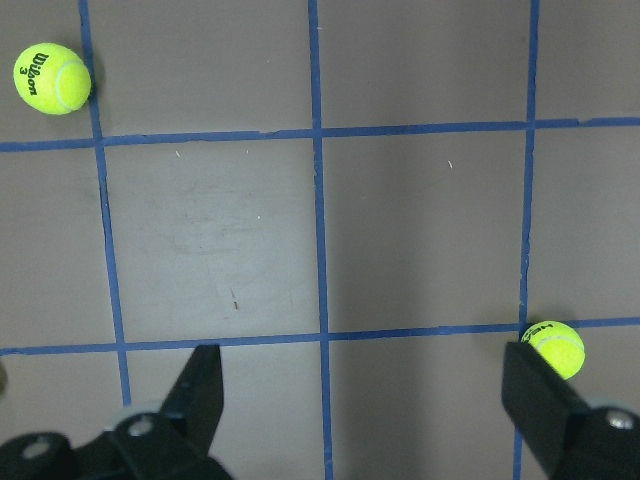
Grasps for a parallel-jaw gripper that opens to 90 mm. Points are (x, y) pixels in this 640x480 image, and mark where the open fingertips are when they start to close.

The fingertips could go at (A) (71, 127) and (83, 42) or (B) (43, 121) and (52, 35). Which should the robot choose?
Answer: B

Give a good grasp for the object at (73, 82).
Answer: [[47, 123], [66, 36]]

